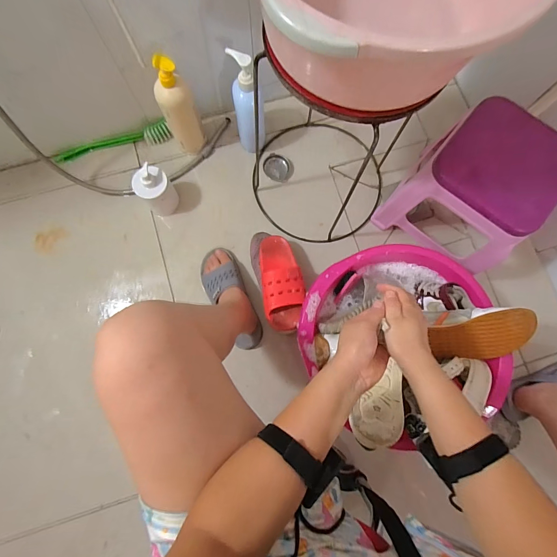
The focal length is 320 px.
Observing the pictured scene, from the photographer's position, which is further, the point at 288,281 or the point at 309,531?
the point at 288,281

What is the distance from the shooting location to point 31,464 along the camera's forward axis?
76.6cm

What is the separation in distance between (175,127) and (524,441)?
1109 millimetres

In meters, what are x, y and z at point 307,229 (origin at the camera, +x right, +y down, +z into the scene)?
(0.077, -0.129, 0.857)

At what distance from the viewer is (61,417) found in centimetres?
79.4

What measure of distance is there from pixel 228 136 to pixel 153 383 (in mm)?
776

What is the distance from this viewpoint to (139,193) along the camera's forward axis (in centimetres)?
76.7

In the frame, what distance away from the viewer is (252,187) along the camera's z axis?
0.89 metres

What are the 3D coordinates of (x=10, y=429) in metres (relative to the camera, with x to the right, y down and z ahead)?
(-0.653, 0.368, 0.785)

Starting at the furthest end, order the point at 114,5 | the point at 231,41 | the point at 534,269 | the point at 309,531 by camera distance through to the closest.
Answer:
the point at 534,269, the point at 231,41, the point at 114,5, the point at 309,531

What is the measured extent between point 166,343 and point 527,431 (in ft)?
2.81

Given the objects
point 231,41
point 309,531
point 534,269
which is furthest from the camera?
point 534,269

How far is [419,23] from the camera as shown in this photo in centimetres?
47.0

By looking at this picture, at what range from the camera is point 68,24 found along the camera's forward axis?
0.62 m

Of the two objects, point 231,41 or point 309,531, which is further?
point 231,41

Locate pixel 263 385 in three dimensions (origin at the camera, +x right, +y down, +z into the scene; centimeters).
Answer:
(-3.8, 26.9, 81.0)

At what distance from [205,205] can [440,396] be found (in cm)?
71.9

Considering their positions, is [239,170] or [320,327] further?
[239,170]

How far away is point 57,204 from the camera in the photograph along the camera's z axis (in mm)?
873

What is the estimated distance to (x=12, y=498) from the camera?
74.7cm

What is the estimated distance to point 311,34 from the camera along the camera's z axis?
11.35 inches

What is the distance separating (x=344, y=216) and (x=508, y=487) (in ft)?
2.17

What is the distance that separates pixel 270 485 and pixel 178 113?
770mm
